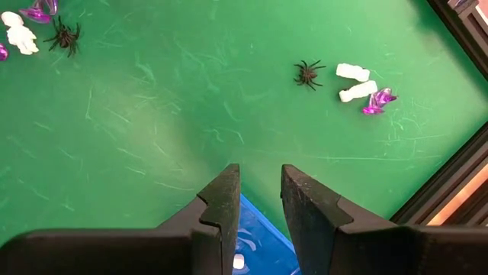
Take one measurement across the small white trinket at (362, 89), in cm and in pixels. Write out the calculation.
Real size ~ 4.0 cm
Endpoints: (340, 97), (377, 85)
Size in the image = sqrt((377 - 340)**2 + (97 - 85)**2) = 39 px
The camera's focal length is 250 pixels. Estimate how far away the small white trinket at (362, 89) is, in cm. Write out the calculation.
Depth = focal length * real size / size in the image = 250 * 4.0 / 39 = 25.6 cm
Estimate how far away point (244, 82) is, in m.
0.246
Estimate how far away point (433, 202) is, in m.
0.265
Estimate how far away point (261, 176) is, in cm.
25.7
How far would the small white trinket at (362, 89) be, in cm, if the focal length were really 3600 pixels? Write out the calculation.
Depth = focal length * real size / size in the image = 3600 * 4.0 / 39 = 369.2 cm
